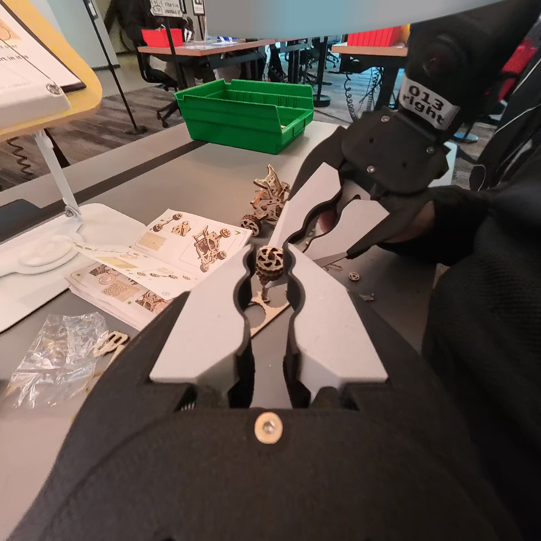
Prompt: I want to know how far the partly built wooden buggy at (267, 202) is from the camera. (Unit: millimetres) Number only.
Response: 320

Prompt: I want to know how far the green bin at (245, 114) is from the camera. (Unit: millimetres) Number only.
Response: 502

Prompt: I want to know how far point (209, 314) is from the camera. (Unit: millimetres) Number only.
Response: 83

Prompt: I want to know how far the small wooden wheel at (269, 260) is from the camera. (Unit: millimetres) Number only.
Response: 148

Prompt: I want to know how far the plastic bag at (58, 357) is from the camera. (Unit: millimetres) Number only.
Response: 224

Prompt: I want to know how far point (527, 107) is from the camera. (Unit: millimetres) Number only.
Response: 812

